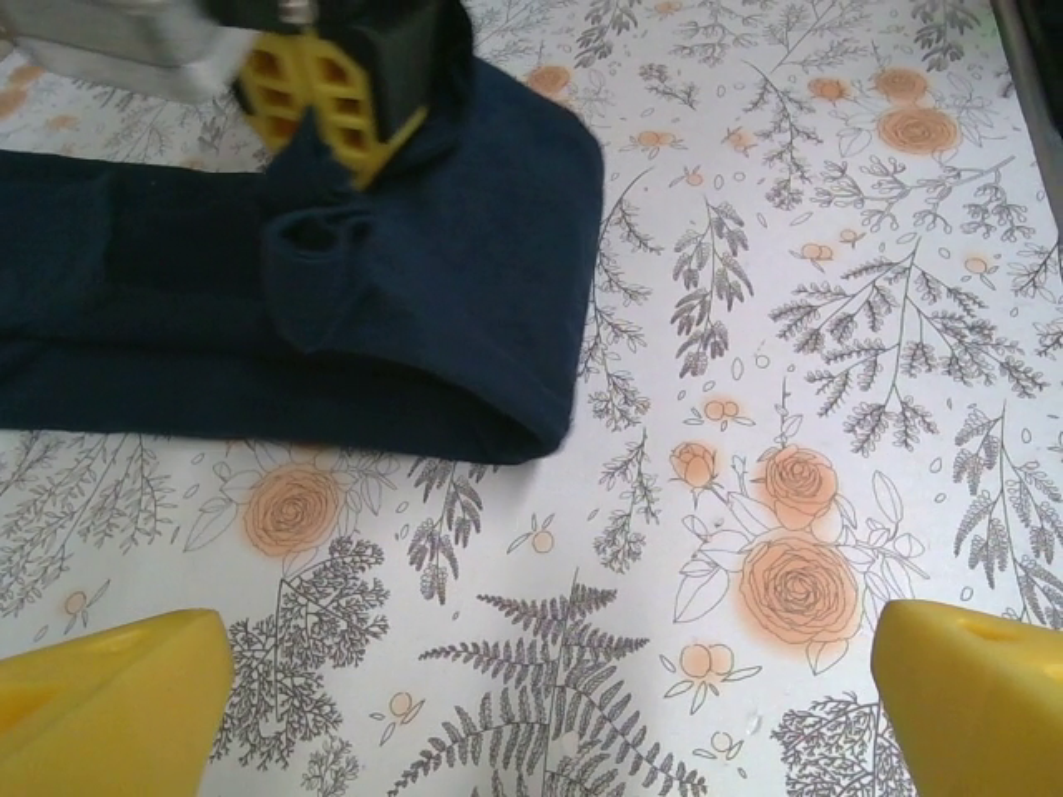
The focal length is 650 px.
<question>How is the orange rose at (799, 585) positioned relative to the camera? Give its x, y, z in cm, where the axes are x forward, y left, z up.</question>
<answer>(22.1, -9.0, -6.4)</answer>
